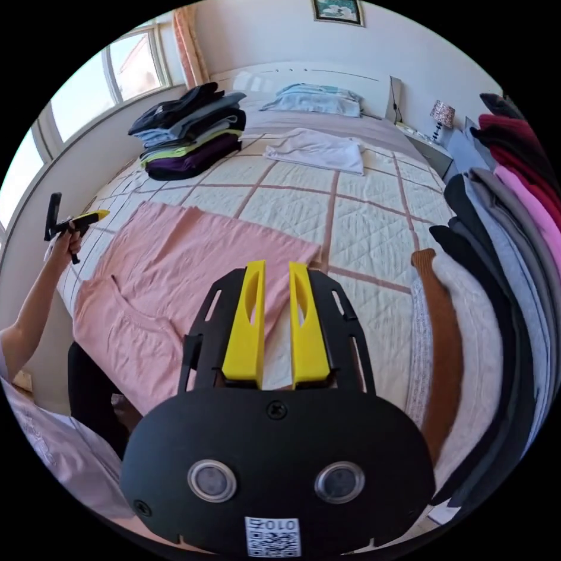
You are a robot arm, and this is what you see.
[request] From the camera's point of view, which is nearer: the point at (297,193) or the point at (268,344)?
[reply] The point at (268,344)
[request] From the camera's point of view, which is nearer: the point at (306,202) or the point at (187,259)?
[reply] The point at (187,259)
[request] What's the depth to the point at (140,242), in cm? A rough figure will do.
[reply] Roughly 30 cm
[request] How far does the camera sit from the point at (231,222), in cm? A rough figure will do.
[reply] Roughly 30 cm
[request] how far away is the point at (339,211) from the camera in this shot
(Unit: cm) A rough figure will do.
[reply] Roughly 30 cm
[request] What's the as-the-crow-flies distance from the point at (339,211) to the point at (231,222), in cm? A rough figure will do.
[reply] Roughly 21 cm
